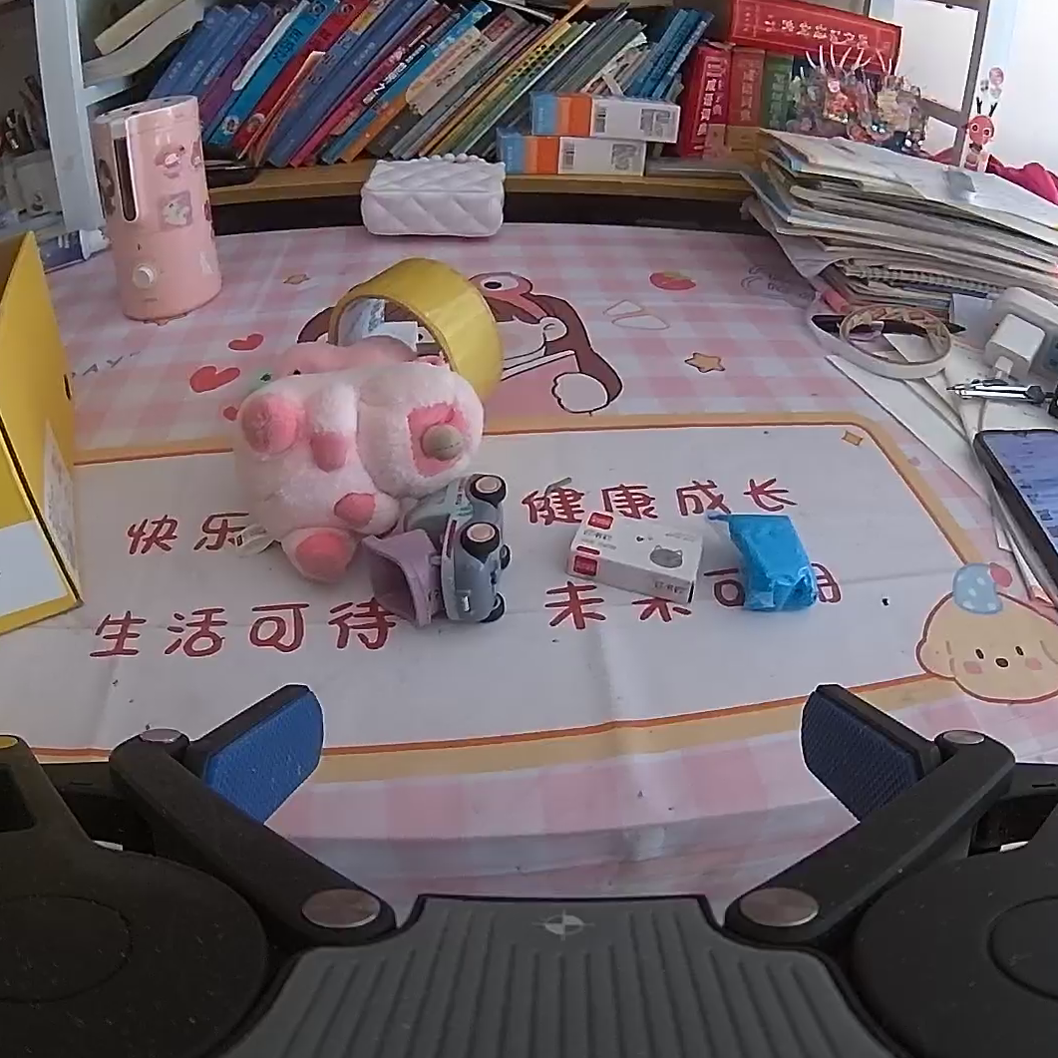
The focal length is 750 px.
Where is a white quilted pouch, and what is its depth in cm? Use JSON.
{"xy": [422, 196], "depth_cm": 58.0}
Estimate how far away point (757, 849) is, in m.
0.237
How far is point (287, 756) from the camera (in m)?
0.113
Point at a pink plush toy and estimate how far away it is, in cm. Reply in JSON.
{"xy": [355, 435], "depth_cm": 28.0}
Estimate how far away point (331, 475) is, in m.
0.278
